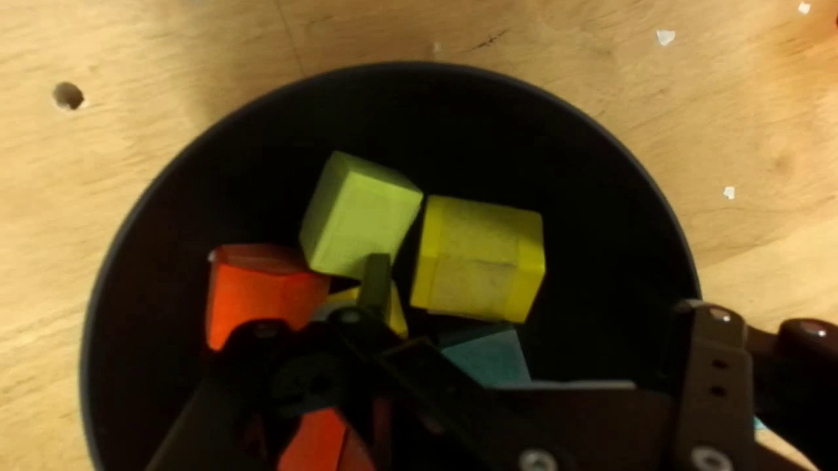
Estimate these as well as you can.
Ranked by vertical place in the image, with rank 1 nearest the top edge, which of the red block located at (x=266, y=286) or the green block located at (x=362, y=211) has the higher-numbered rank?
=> the red block
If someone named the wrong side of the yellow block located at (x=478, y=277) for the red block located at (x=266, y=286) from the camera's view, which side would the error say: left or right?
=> right
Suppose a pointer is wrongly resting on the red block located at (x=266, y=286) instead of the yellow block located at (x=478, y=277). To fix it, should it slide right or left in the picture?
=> right
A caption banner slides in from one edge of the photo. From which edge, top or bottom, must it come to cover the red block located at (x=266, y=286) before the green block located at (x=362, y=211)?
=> bottom
